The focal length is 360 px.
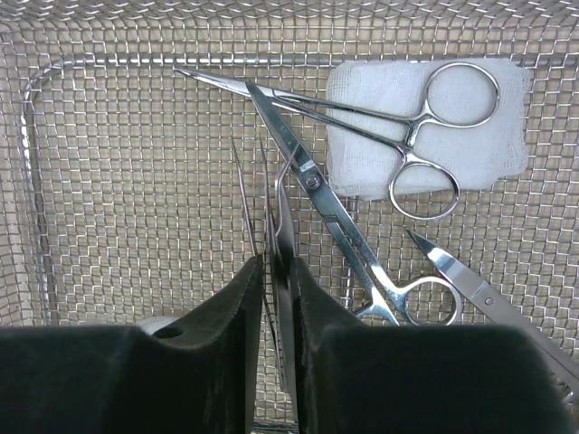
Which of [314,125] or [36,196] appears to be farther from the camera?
[36,196]

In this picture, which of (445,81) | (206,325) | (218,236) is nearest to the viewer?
(206,325)

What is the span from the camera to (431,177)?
14.3 cm

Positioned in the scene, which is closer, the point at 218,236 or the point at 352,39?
the point at 352,39

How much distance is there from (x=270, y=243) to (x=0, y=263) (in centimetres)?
13.9

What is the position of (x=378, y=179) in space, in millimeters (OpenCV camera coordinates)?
(35, -16, 145)

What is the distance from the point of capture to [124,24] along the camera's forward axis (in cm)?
14.6

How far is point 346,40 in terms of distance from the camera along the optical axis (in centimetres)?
14.0

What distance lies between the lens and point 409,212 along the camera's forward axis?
5.85 inches

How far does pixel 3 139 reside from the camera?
162mm

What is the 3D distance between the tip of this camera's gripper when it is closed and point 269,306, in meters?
0.028

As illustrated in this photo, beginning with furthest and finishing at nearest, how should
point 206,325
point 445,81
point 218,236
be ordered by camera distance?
1. point 218,236
2. point 445,81
3. point 206,325

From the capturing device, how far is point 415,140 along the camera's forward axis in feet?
0.459

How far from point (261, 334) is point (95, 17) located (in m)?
0.155

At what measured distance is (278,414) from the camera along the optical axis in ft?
0.593

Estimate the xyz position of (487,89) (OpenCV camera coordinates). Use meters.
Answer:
(0.074, -0.049, 0.133)

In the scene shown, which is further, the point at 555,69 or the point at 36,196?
the point at 36,196

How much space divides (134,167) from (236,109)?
0.054m

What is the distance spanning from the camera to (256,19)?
0.140m

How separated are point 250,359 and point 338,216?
0.247 ft

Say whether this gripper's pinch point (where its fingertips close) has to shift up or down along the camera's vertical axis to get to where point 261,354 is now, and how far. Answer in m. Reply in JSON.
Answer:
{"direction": "down", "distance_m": 0.047}

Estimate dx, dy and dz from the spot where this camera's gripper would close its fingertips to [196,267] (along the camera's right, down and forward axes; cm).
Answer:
(-3.9, 0.3, 1.8)

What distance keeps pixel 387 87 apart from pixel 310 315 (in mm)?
97

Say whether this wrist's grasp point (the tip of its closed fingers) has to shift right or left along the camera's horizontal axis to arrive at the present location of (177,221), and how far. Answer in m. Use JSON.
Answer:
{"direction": "left", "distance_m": 0.047}

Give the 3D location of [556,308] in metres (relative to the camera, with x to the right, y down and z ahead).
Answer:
(0.118, 0.040, 0.156)

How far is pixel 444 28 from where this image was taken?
136mm

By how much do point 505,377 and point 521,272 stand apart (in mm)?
150
